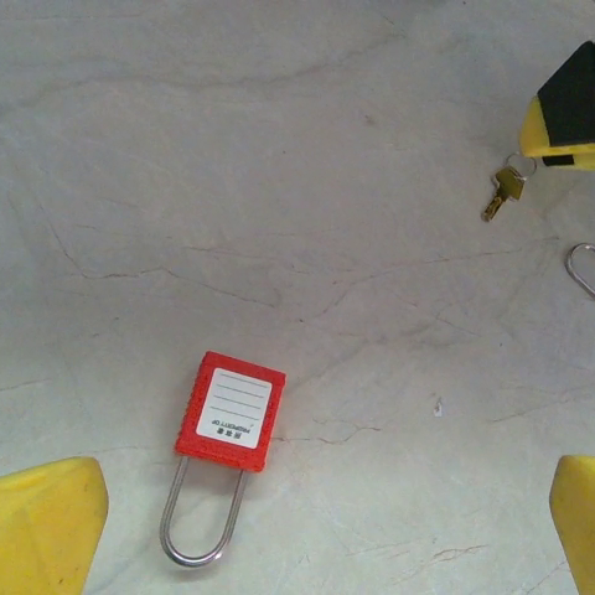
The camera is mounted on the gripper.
Which way does the white label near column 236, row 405 have to go in the picture to reach the key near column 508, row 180? Up or down?

up

Going by the photo, to move the key to where the white label is, would you go right or left?

left

The key is fixed in place. Closer to the camera or farther from it: which way does the white label have to go to reach it?

farther

is a 1cm opening between the fingers too small for the white label? True or false?

true

